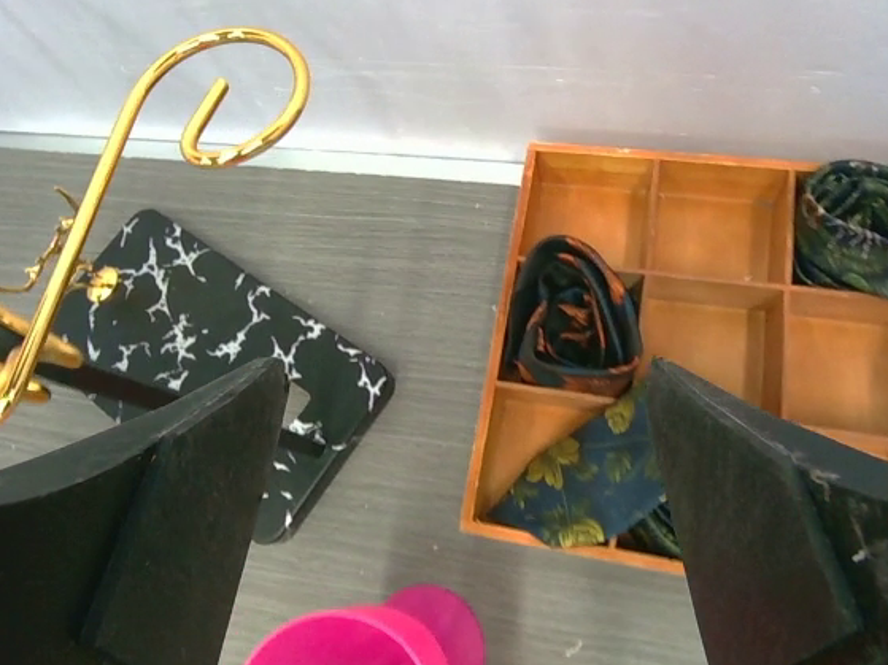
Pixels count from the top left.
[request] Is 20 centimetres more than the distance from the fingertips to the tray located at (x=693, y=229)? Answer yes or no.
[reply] No.
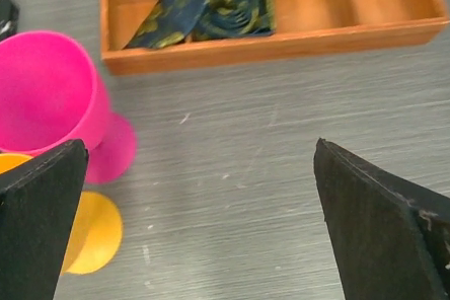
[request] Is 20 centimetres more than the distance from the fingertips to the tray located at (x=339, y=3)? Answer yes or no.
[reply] No.
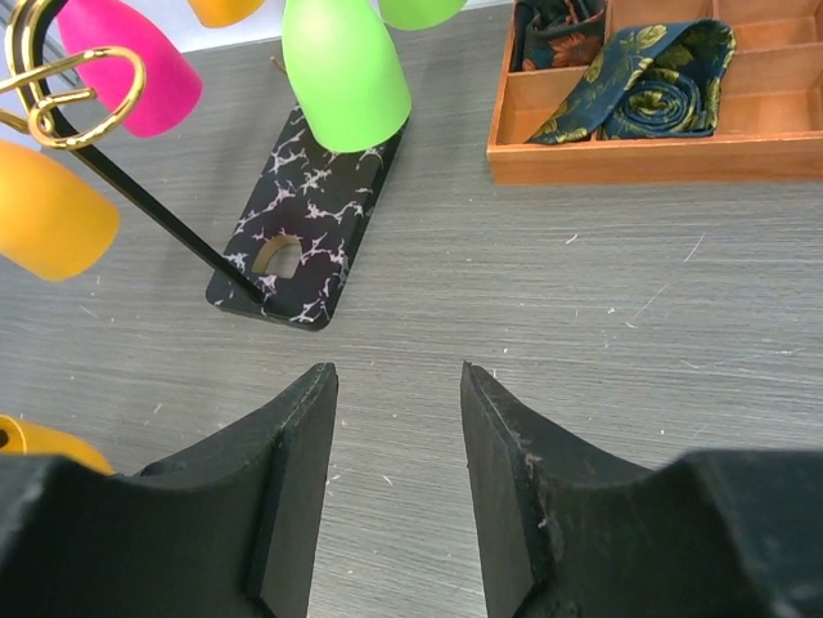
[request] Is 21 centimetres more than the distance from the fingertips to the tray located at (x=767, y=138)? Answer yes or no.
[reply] No.
